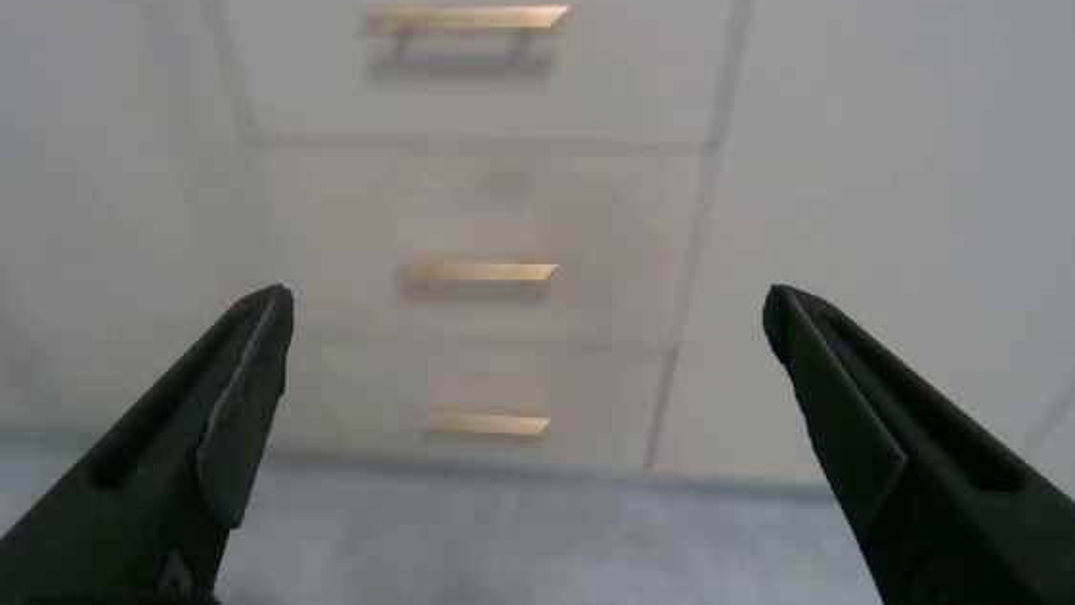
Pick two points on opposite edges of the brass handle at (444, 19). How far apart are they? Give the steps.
True span ≈ 14.7 cm
Opposite edges: (366, 20), (561, 18)
Span in the image = √((561 - 366)² + (20 - 18)²) = 195 px
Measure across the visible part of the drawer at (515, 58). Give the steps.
True span ≈ 38.1 cm
Opposite edges: (236, 58), (718, 58)
Span in the image = 718 - 236 = 482 px
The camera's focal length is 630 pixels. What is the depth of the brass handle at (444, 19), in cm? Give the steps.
Distance = focal length × true span / span in the image = 630 × 14.7 / 195 = 47.5 cm
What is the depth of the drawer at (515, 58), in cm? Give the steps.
Distance = focal length × true span / span in the image = 630 × 38.1 / 482 = 49.8 cm
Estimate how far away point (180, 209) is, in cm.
62.8
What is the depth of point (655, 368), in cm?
70.1
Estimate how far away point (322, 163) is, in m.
0.57
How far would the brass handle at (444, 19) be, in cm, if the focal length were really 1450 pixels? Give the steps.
Distance = focal length × true span / span in the image = 1450 × 14.7 / 195 = 109.3 cm
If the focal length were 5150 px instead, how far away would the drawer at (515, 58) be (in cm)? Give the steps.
Distance = focal length × true span / span in the image = 5150 × 38.1 / 482 = 407.1 cm
